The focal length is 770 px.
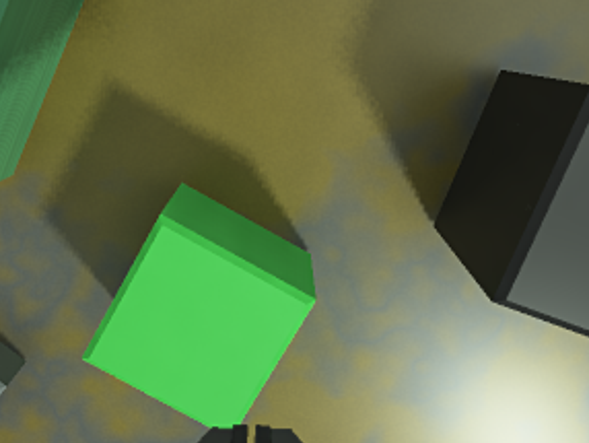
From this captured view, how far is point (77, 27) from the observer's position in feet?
0.540

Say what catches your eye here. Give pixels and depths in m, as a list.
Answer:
- cube [204, 310]: 0.145 m

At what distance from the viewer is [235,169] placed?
17.3cm

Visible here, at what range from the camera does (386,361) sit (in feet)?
0.604

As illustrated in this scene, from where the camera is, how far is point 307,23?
0.542ft

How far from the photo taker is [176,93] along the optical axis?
16.8 centimetres

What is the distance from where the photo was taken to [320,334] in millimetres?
182
